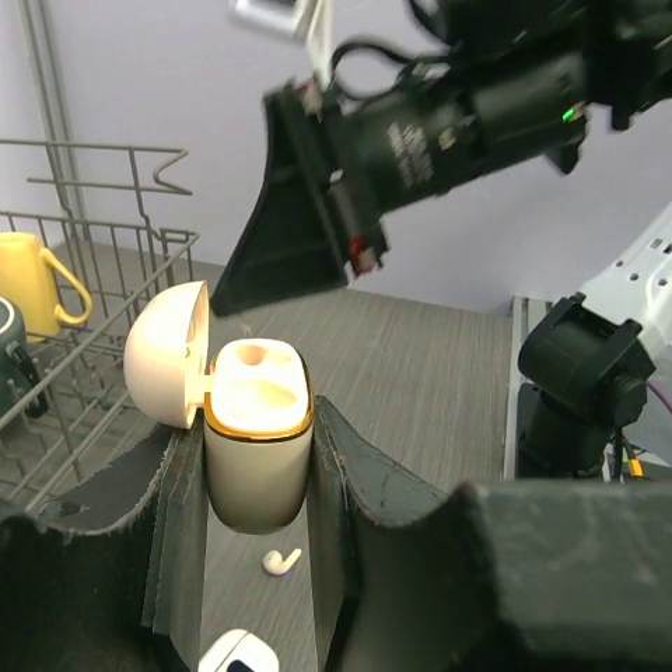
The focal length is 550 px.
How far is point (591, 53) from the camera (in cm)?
25.1
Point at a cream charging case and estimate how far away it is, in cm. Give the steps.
Location: (255, 392)
Endpoints: (157, 297), (303, 495)
Size in pixels = √((303 - 157)² + (495 - 297)²) = 246 px
Physical size ≈ 5.1 cm
Depth = focal length · physical size / size in pixels = 550 · 5.1 / 246 = 11.4 cm
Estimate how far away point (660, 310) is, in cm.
38.9
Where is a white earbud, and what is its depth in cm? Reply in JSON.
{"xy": [276, 566], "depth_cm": 39.9}
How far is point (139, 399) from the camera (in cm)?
10.7
